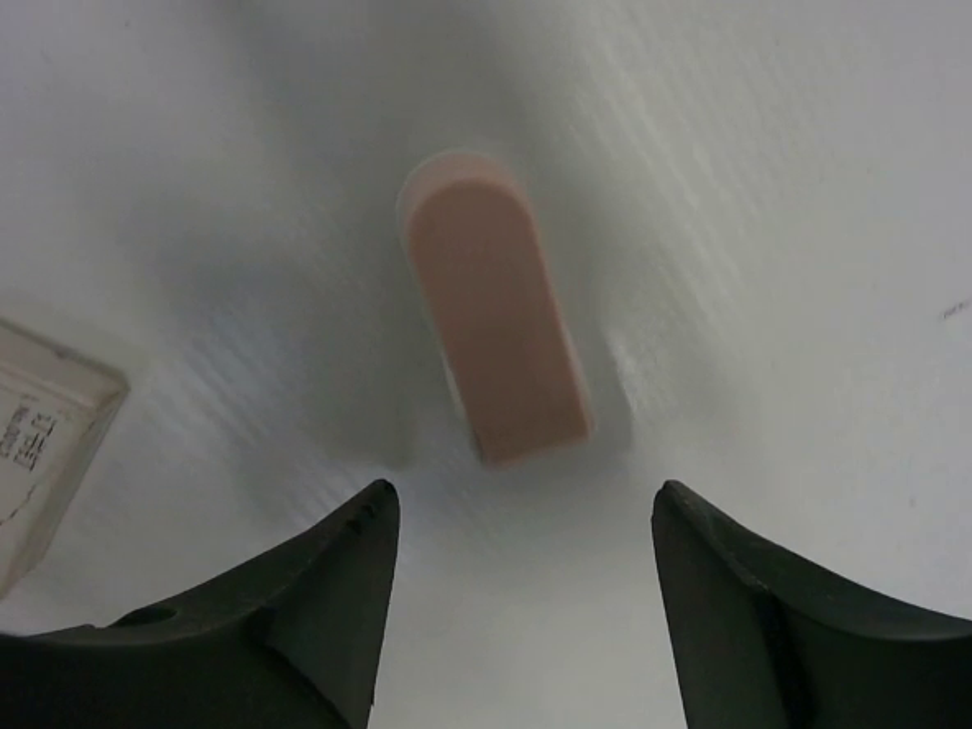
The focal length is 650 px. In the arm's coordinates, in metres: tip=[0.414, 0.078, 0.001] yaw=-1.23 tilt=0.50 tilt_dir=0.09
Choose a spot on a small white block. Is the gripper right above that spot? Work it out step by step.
Small white block: pixel (41, 444)
Going straight down, the gripper lands at: (517, 470)
Offset right in the image ≈ -0.098 m
Offset up in the image ≈ 0.021 m
Image right, in the arm's axes = (cos(yaw), sin(yaw)) = (cos(-1.23), sin(-1.23)) = (0.334, -0.942)
Image up, in the arm's axes = (-sin(yaw), cos(yaw)) = (0.942, 0.334)
Move = offset right · image right + offset up · image up = -0.098 · (0.334, -0.942) + 0.021 · (0.942, 0.334) = (-0.013, 0.099) m
New position = tip + move = (0.414, 0.078) + (-0.013, 0.099) = (0.401, 0.177) m
Length of the move = √((-0.013)² + 0.099²) = 0.100 m
Lined up (within 0.02 m)? 0.100 ≥ 0.02, so no
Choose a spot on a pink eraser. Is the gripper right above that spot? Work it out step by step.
Pink eraser: pixel (495, 319)
Going straight down, the gripper lands at: (517, 470)
Offset right in the image ≈ -0.008 m
Offset up in the image ≈ 0.049 m
Image right, in the arm's axes = (cos(yaw), sin(yaw)) = (cos(-1.23), sin(-1.23)) = (0.334, -0.942)
Image up, in the arm's axes = (-sin(yaw), cos(yaw)) = (0.942, 0.334)
Move = offset right · image right + offset up · image up = -0.008 · (0.334, -0.942) + 0.049 · (0.942, 0.334) = (0.043, 0.024) m
New position = tip + move = (0.414, 0.078) + (0.043, 0.024) = (0.457, 0.102) m
Length of the move = √(0.043² + 0.024²) = 0.049 m
Lined up (within 0.02 m)? 0.049 ≥ 0.02, so no
